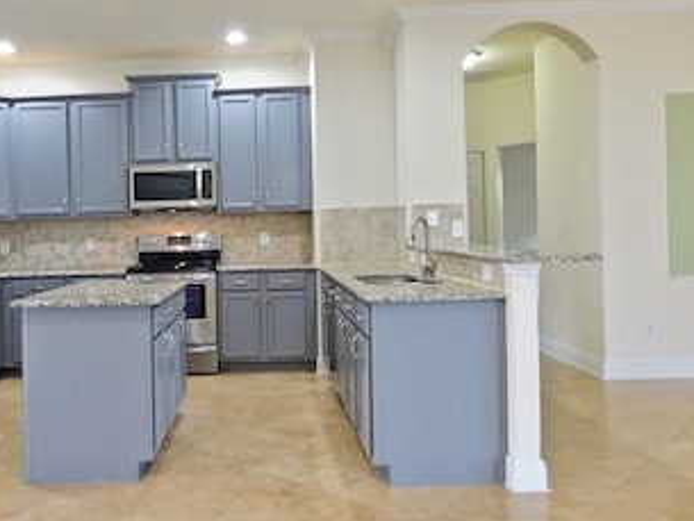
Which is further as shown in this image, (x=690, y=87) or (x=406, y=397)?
(x=690, y=87)

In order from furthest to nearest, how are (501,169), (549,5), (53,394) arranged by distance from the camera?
1. (501,169)
2. (549,5)
3. (53,394)

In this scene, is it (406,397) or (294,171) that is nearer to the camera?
(406,397)

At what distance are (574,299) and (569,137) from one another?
137cm

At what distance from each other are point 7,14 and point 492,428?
431 cm

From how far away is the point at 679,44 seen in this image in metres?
5.41

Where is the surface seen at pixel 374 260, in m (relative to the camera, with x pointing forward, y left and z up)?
(5.60, -0.19, 0.01)

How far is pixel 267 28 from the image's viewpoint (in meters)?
5.27

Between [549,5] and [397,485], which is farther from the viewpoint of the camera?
[549,5]

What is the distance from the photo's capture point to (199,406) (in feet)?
14.9

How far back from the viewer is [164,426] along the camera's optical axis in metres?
3.44

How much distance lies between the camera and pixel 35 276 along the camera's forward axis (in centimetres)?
529

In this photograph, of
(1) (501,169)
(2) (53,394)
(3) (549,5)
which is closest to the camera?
(2) (53,394)

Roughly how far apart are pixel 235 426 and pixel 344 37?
334 cm

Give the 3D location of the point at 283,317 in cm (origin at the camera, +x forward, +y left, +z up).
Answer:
(565, 59, -49)

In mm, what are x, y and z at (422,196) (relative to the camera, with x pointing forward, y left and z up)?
(5073, -531, 494)

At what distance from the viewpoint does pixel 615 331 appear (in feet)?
17.7

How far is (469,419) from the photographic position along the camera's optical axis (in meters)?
3.32

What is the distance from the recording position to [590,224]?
5.51 meters

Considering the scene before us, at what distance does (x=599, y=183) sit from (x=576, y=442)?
2259 millimetres

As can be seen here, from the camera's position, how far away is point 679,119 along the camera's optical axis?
17.8ft

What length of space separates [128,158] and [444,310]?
371 centimetres

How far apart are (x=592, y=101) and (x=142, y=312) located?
4.01 m
